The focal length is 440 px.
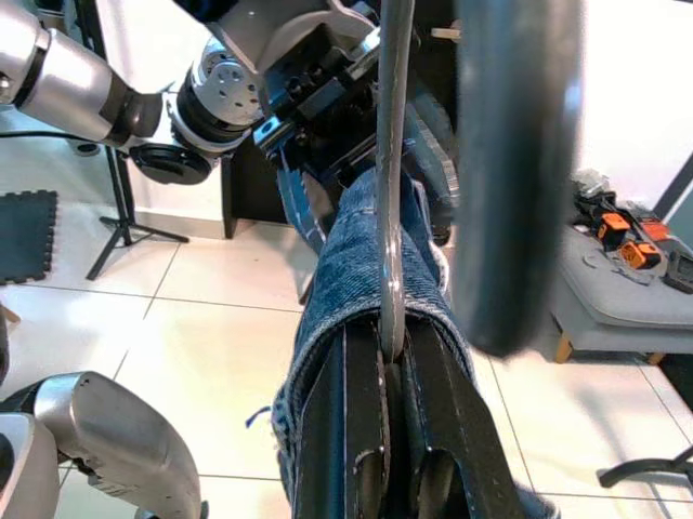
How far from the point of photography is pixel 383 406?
0.215 feet

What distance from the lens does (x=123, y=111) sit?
347mm

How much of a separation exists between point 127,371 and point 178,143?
3.014ft

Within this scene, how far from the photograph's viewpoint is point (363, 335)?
0.253 ft

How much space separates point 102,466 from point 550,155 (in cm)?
53.0

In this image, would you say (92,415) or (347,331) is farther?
(92,415)

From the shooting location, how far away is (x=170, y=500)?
55.2 cm

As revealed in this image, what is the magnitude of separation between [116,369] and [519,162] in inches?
47.59

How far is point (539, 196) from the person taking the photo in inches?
3.54

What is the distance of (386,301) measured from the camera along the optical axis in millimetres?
79

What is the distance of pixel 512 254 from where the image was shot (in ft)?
0.275

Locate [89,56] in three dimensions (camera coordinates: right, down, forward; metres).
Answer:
(-0.188, -0.146, 0.326)

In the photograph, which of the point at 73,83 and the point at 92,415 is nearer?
the point at 73,83

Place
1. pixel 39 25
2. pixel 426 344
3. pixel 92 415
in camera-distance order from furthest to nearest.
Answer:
pixel 92 415
pixel 39 25
pixel 426 344

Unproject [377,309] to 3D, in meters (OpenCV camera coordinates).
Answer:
(0.006, 0.010, 0.081)

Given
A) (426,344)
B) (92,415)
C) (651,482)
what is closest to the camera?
(426,344)

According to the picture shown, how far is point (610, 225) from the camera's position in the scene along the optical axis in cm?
118.8

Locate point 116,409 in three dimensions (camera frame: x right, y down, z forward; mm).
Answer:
(-242, 167, 469)

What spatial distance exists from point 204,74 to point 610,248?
1.207 metres

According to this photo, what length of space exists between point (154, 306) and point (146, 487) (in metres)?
0.811

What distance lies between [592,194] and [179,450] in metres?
1.266

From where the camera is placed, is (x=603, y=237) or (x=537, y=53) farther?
(x=603, y=237)

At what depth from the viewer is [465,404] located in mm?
69
